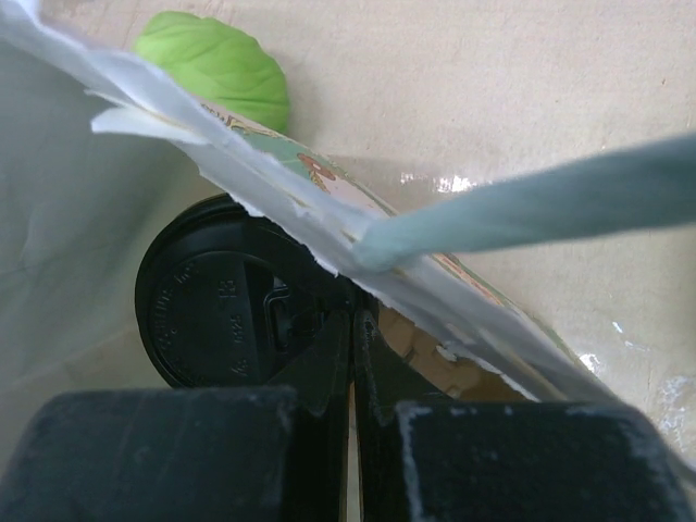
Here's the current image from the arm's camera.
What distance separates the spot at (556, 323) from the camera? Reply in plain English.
Relative to the camera, the spot at (556, 323) sits at a depth of 29.8 cm.
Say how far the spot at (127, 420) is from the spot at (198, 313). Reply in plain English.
In the real scene, the spot at (127, 420) and the spot at (198, 313) are separated by 12.0 cm, point to point.
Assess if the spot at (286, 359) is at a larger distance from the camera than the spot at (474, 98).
nope
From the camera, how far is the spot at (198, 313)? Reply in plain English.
The distance between the lens and the spot at (198, 313) is 14.7 cm.
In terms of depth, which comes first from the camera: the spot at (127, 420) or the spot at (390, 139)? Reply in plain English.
Depth-wise, of the spot at (127, 420) and the spot at (390, 139), the nearer is the spot at (127, 420).
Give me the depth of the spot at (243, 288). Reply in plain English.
Along the camera's viewing axis, the spot at (243, 288) is 14.3 cm out.
